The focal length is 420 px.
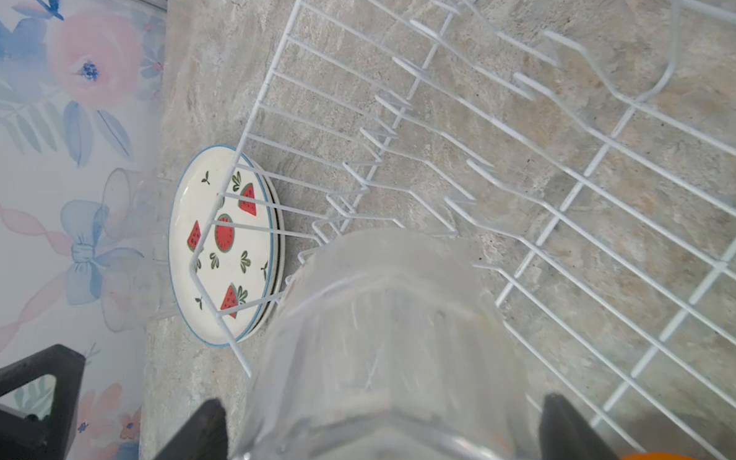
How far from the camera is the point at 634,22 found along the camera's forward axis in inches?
9.87

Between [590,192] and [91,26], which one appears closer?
[590,192]

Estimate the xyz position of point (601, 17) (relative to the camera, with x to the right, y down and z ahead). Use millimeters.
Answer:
(157, -135, 263)

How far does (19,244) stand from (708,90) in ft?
2.47

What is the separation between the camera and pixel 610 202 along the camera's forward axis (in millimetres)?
264

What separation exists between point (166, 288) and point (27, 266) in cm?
17.6

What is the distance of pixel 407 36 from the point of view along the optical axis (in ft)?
1.19

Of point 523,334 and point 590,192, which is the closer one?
point 590,192

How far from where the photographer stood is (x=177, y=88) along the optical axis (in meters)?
0.62

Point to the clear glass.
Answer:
(385, 329)

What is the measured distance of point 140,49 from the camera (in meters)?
0.68

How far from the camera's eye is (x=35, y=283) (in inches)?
23.43

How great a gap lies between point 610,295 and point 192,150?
1.759 feet

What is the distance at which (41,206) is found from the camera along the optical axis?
0.59 meters

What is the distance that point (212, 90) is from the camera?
56.0 centimetres

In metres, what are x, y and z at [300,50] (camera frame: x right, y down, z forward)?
(-0.076, -0.190, 0.452)

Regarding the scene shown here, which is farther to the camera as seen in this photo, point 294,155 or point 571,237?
point 294,155

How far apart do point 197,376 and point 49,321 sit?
9.24 inches
